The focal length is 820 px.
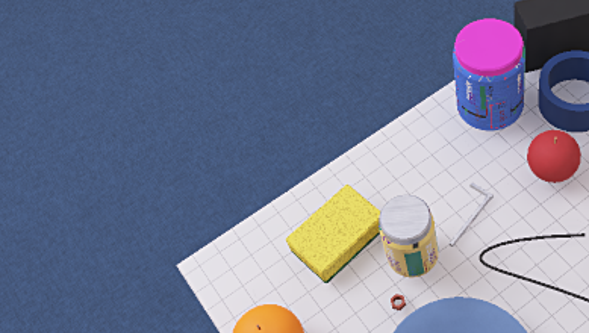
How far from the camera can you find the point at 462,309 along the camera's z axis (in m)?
0.916

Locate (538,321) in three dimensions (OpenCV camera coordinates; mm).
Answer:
(276, 177, 905)

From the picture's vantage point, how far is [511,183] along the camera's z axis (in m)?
1.005

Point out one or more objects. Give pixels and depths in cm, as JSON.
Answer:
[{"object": "jar", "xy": [489, 74], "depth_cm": 95.4}]

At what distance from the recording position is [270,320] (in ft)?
2.956

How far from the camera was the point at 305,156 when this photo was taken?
2.172 m

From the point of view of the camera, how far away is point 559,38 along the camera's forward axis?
1.040 meters

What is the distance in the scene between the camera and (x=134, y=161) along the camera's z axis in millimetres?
2282

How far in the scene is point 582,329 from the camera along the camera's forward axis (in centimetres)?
88.9

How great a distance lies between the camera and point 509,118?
1.030m
